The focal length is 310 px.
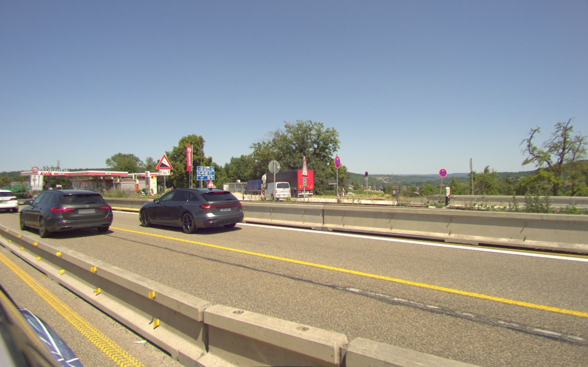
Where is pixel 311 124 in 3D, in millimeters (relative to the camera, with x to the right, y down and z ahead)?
(4511, -11495, 62005)

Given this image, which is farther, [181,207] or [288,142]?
[288,142]

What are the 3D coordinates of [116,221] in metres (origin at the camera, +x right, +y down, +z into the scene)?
(-5.33, 1.17, 9.43)

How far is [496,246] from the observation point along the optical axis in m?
7.12

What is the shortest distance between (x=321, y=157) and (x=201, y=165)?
79.0ft

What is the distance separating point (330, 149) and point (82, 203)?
57786 millimetres

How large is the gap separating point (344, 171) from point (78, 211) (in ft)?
193

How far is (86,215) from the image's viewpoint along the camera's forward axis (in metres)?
8.87

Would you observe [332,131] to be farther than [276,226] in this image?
Yes

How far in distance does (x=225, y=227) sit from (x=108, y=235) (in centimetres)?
403

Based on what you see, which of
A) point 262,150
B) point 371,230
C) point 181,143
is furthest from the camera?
point 262,150

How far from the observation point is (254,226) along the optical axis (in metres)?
11.3

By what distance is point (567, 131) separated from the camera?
114 ft

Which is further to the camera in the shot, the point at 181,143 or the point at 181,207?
the point at 181,143

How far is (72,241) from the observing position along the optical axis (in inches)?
342

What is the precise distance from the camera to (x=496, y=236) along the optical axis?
279 inches

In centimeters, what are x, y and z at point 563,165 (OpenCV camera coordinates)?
(3075, -180, 3427)

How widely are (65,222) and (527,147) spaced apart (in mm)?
44693

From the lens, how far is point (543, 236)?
6576 millimetres

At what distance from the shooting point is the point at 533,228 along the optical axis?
264 inches

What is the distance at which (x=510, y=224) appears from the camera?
6.95 m

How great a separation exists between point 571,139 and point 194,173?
53.1m

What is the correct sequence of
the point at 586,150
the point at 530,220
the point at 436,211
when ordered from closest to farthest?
the point at 530,220 < the point at 436,211 < the point at 586,150
